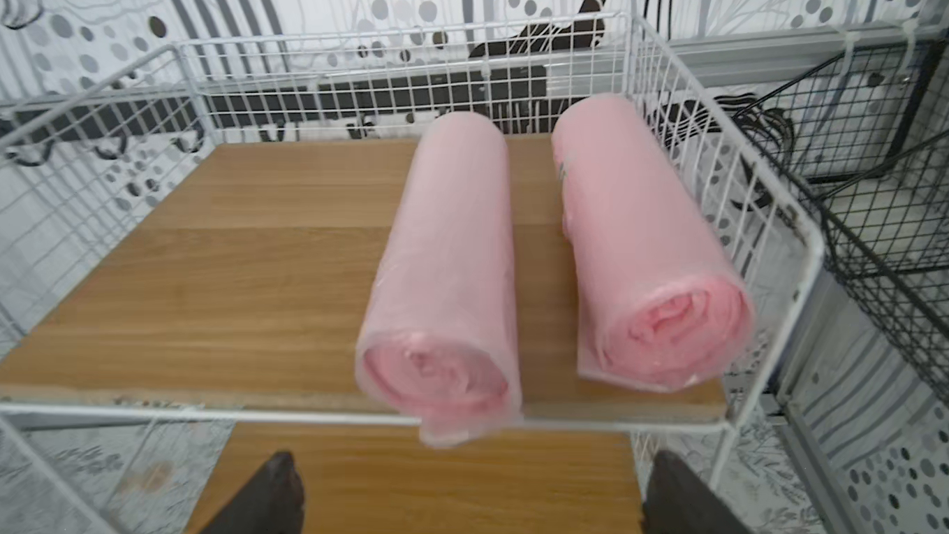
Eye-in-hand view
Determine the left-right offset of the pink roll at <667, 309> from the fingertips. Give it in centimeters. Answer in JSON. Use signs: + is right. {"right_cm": 6.2}
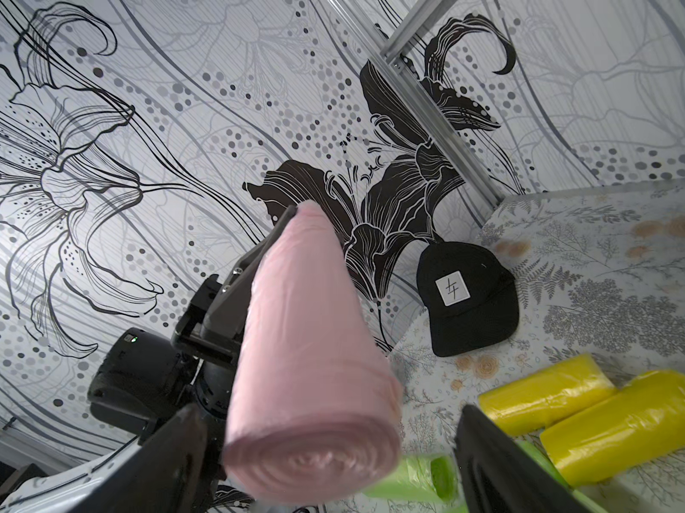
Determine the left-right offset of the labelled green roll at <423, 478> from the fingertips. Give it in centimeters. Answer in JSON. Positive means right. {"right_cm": 12.1}
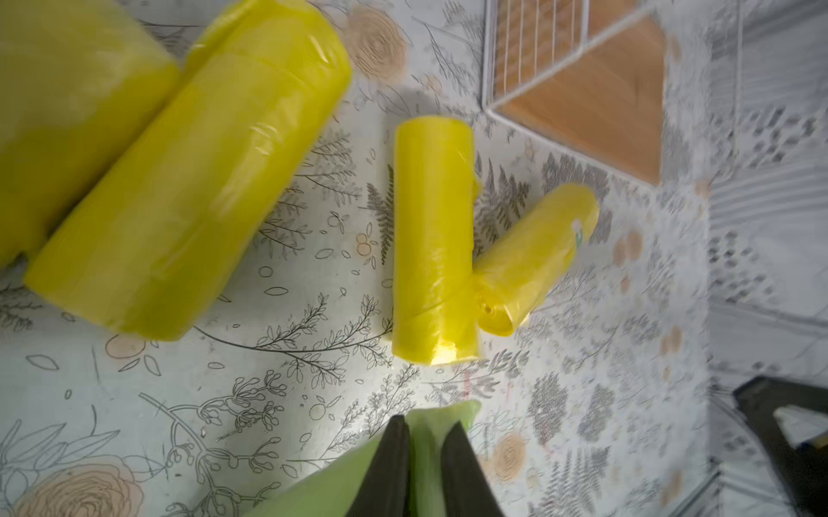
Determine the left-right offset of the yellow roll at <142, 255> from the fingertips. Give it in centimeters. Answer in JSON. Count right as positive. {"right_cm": -9.4}
